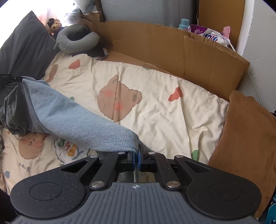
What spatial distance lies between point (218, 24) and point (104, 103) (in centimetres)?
68.1

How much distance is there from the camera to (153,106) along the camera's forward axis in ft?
1.421

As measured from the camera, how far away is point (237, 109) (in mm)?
257

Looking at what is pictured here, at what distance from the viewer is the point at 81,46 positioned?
0.605 metres

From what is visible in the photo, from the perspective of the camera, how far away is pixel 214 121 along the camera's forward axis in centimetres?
35.9

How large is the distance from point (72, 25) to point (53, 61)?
0.279 meters

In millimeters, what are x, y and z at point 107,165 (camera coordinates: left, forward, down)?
(18, 74, 30)

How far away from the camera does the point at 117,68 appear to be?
0.572m

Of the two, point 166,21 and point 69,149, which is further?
point 166,21

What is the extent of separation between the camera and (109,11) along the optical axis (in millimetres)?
521

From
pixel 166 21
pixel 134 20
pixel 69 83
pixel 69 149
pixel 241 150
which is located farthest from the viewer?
pixel 69 83

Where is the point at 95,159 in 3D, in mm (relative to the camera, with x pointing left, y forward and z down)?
(28, 80, 28)

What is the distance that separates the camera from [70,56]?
619mm

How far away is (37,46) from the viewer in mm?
521

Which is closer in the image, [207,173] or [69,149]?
[207,173]

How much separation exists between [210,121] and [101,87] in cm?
44.2

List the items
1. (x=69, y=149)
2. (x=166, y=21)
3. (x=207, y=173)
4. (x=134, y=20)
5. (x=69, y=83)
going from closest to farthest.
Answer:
(x=207, y=173) → (x=69, y=149) → (x=166, y=21) → (x=134, y=20) → (x=69, y=83)

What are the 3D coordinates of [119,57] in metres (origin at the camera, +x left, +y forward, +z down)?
(0.097, 0.681, -0.350)

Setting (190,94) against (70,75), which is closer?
(190,94)

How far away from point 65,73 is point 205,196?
0.738 metres

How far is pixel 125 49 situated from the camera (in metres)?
0.657

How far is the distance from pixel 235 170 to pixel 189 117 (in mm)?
229

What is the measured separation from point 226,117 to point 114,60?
0.623 m
